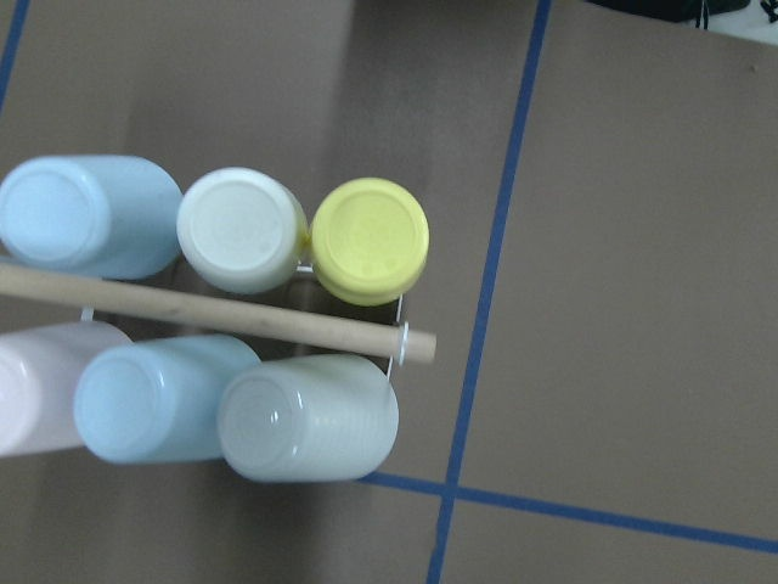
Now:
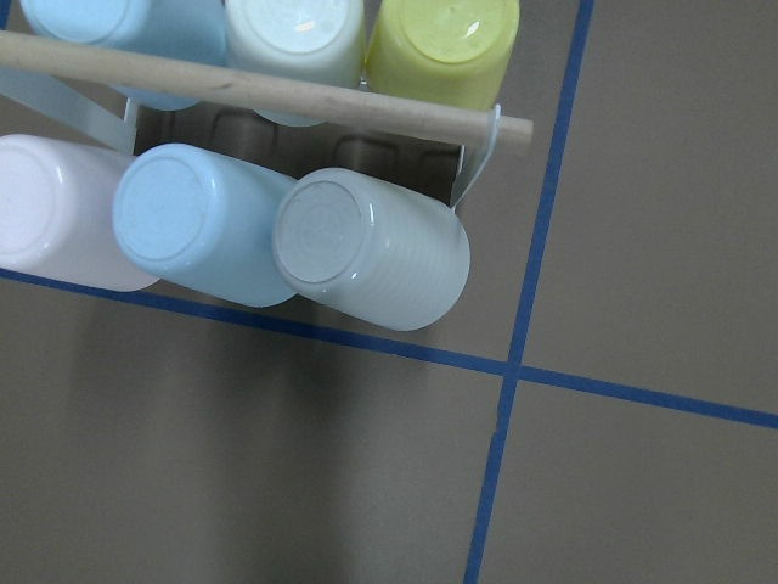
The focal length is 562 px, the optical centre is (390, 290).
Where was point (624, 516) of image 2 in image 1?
out of view
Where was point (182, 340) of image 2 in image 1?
[143, 466]
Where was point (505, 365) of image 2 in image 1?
[443, 486]
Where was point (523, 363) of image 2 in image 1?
[459, 484]
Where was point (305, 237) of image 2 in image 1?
[244, 428]
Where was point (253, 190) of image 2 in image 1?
[200, 381]
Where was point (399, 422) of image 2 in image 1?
[345, 541]
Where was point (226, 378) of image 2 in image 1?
[184, 503]
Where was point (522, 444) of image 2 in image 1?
[458, 560]
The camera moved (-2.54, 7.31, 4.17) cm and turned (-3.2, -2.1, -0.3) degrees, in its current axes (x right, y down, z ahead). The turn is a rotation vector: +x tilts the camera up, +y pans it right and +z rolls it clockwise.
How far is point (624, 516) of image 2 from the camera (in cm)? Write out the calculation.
Same point in image 1: out of view, so can't triangulate
Estimated depth: about 39.1 cm
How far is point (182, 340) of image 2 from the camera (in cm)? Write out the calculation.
Same point in image 1: (143, 466)
Lens distortion: small
Without the rotation = (143, 466) rotated by (3.2, 2.1, 0.3) degrees = (170, 429)
Parallax in y = 429 - 340 = 89 px
Pixels from centre = 429 - 290 = 139 px
Depth = (focal length * move down - pixels from centre * move ahead) / parallax = (562 * 7.31 - 139 * 4.17) / 89 = (4108.22 - 579.63) / 89 = 3528.59 / 89 = 39.6 cm
